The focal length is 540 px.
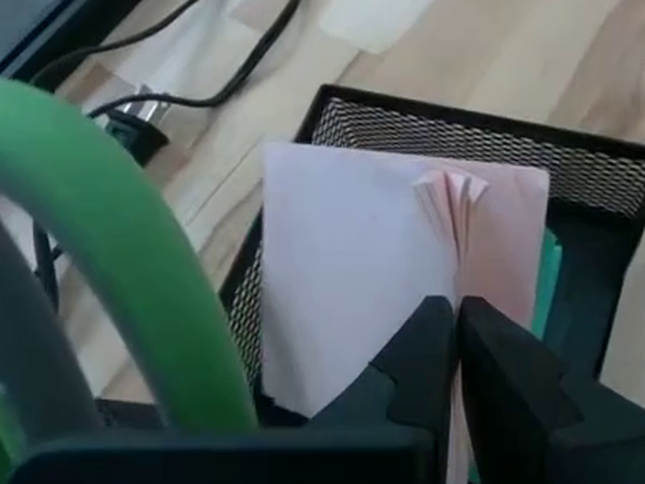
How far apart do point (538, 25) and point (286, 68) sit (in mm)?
123

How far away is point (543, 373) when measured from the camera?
68 mm

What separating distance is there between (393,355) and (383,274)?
0.046 metres

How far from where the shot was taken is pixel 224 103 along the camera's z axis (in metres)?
0.273

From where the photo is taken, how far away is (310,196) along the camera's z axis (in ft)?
0.431

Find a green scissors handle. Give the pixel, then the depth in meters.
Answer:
(52,221), 0.061 meters

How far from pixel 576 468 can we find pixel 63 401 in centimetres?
6.8

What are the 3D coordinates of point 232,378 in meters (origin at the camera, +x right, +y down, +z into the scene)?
(-0.011, 0.018, 0.073)

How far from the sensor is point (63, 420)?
8.2cm

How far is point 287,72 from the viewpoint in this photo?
10.55 inches

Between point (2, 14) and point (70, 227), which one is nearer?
point (70, 227)

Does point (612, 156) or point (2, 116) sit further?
point (612, 156)

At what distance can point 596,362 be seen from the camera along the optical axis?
0.558 feet

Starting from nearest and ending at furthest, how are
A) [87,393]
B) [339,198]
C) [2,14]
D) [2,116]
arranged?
[2,116] → [87,393] → [339,198] → [2,14]

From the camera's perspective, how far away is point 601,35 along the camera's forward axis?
0.723 ft

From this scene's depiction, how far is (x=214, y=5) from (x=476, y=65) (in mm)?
153

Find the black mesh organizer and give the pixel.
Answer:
(609,186)

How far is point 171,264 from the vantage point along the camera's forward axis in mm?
65

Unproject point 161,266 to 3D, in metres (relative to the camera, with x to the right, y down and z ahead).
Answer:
(-0.018, 0.003, 0.064)
